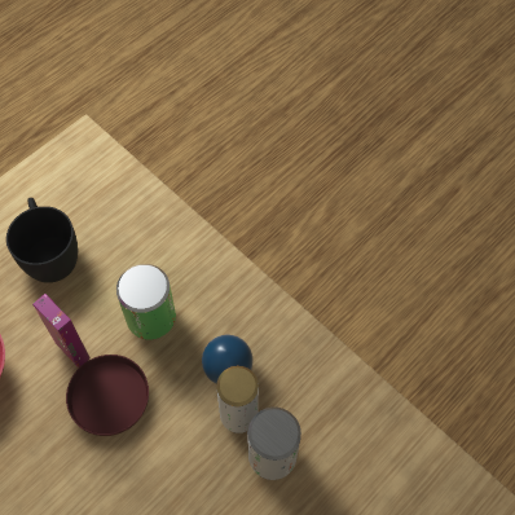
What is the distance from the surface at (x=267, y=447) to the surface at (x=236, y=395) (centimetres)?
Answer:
about 7cm
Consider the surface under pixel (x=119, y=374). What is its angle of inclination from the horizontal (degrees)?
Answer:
about 0 deg
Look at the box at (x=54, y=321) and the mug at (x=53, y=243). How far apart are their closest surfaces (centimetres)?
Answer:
about 8cm
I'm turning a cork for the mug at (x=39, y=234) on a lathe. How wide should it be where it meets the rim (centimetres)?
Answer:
about 9cm
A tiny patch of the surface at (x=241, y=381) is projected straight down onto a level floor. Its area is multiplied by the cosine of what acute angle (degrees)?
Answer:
about 0 deg
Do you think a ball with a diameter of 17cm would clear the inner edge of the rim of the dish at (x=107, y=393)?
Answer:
nope
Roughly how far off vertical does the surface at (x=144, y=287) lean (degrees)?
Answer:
about 90 deg
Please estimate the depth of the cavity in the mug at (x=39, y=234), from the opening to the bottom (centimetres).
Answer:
about 8cm
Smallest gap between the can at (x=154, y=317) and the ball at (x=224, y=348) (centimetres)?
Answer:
about 7cm
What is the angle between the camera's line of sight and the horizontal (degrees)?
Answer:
about 63 deg
